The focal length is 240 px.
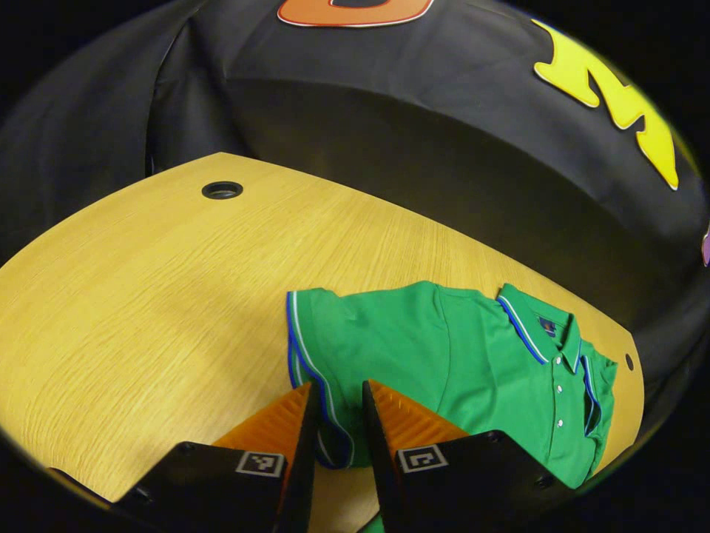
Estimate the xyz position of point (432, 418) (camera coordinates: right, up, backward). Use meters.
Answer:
(0.035, -0.077, -0.082)

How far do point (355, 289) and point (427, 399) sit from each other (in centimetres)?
11.6

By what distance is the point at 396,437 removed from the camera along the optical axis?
0.228ft

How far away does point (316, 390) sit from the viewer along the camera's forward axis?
0.116m

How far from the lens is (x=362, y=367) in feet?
0.472

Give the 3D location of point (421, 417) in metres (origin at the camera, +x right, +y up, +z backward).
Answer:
(0.030, -0.076, -0.083)

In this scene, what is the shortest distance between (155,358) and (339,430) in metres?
0.128

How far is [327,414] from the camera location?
0.356 feet

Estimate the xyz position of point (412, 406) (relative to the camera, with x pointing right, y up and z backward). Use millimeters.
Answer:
(28, -76, -93)

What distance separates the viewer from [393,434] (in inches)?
2.84

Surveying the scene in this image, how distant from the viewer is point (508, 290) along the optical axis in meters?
0.238

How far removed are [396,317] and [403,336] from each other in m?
0.019

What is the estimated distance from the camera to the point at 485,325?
19.6 centimetres

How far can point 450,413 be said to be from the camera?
0.127 meters

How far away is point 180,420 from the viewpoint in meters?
0.081
